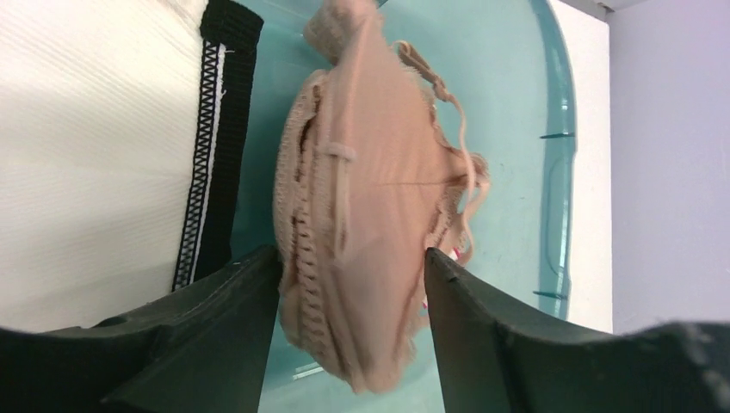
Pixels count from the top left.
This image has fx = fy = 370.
- Gust hitting the translucent teal plastic tub located at (490, 45) on its outward-facing side: would it move right or left in the photo?
- left
- If a marble started at the translucent teal plastic tub located at (490, 45) and rolled straight toward the right edge of the photo, would it cross the photo's centre line?
- no
